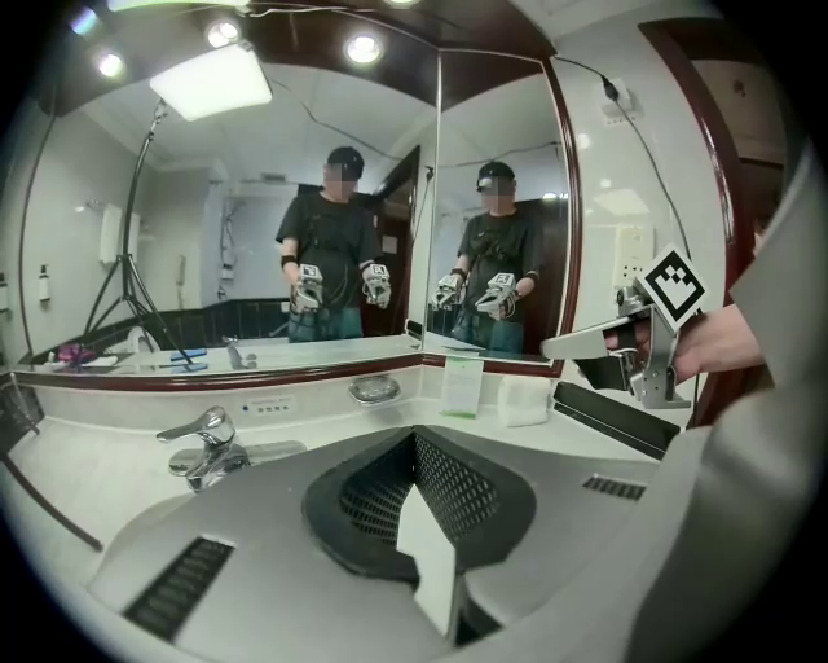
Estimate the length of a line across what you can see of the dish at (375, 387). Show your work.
Real span ~ 10.4 cm
Opposite edges: (351, 393), (398, 386)
Span in pixels = sqrt((398 - 351)**2 + (393 - 386)**2) = 48 px
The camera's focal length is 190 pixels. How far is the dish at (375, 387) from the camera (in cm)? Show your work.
Depth = focal length * real span / span in pixels = 190 * 10.4 / 48 = 41.2 cm
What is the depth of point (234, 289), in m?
1.770
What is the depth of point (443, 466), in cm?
8.2
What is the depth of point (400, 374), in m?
0.480
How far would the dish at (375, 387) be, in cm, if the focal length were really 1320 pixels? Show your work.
Depth = focal length * real span / span in pixels = 1320 * 10.4 / 48 = 286.0 cm
